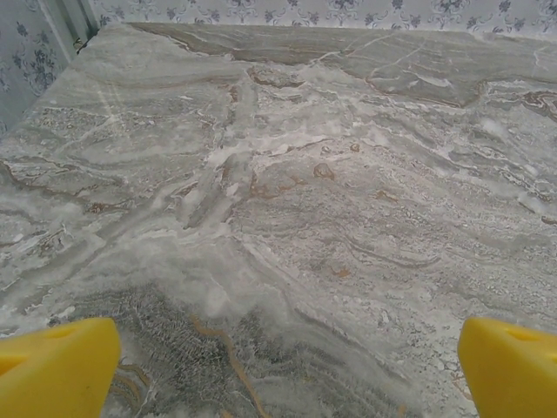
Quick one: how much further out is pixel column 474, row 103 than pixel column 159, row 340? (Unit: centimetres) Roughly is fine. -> 12 centimetres
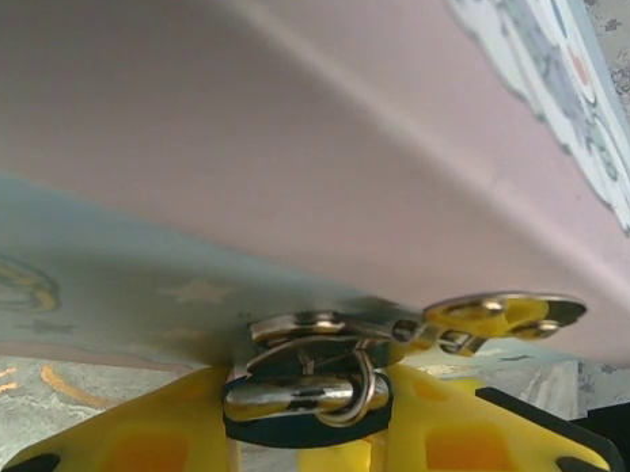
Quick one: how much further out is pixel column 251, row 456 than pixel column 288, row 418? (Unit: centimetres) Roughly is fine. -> 10 centimetres
